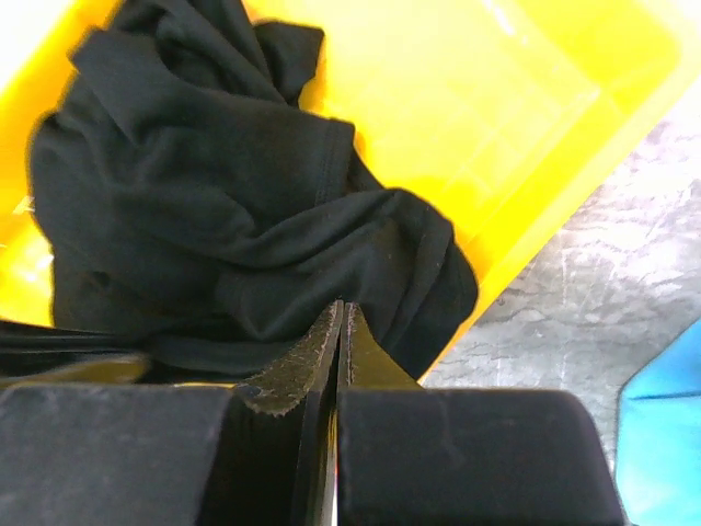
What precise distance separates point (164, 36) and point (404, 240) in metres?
0.148

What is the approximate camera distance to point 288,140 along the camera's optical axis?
0.215 meters

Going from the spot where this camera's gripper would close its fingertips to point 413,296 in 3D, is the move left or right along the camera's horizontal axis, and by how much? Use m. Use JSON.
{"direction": "right", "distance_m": 0.030}

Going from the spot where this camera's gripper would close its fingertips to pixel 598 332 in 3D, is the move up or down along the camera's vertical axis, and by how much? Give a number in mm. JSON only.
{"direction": "down", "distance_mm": 27}

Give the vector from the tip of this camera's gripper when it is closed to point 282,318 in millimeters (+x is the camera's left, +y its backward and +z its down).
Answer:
(30, -46, 8)

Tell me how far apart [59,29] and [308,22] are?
4.87 inches

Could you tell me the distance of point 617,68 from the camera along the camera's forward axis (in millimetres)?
235

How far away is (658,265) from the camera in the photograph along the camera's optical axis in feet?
0.885

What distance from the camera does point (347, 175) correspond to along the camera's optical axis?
242 millimetres

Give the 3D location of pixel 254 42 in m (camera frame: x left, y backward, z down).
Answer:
(0.051, -0.210, -0.107)

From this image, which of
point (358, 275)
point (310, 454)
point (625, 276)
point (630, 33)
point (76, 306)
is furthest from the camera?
point (625, 276)

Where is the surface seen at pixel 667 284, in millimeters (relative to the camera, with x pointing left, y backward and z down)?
(-197, -271, 15)

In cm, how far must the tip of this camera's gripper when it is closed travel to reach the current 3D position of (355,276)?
4.2

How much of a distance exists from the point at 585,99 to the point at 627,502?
0.253 metres

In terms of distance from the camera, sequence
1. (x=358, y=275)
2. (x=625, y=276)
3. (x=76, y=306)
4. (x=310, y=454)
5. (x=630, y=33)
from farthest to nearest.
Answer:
1. (x=625, y=276)
2. (x=76, y=306)
3. (x=630, y=33)
4. (x=358, y=275)
5. (x=310, y=454)

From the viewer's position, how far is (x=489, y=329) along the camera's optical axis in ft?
0.887

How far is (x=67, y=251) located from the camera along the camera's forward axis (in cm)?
22.4

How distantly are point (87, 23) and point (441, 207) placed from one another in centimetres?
20.4

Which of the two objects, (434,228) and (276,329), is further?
(434,228)

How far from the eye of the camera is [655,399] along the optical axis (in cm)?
25.7

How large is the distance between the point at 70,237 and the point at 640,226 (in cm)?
32.5

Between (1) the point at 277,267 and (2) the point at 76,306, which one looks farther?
(2) the point at 76,306

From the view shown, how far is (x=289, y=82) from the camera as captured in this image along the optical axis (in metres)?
0.226

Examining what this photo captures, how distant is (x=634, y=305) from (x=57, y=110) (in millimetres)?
343

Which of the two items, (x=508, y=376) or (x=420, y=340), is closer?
(x=420, y=340)

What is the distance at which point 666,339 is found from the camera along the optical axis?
274mm

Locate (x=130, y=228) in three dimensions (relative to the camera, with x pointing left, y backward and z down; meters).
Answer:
(0.109, -0.205, -0.016)
